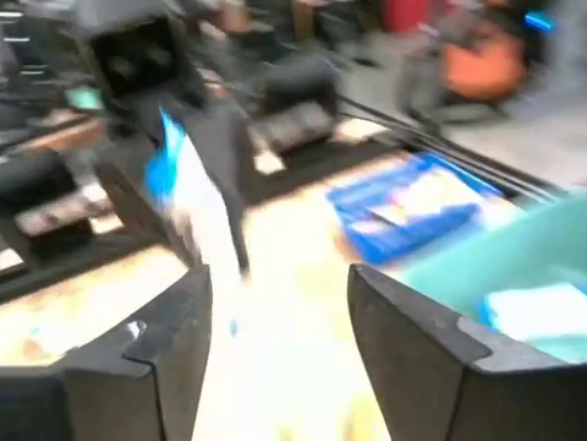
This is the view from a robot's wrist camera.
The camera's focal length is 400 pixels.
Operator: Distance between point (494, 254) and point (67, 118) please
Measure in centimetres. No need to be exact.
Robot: around 176 centimetres
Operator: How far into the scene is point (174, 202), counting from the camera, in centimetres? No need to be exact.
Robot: around 16 centimetres
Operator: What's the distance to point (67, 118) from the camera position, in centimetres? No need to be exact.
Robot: around 162 centimetres
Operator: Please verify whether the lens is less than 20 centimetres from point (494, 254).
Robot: no
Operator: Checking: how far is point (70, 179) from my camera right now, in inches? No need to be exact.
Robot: around 8 inches
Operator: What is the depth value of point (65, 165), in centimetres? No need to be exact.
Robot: around 20 centimetres
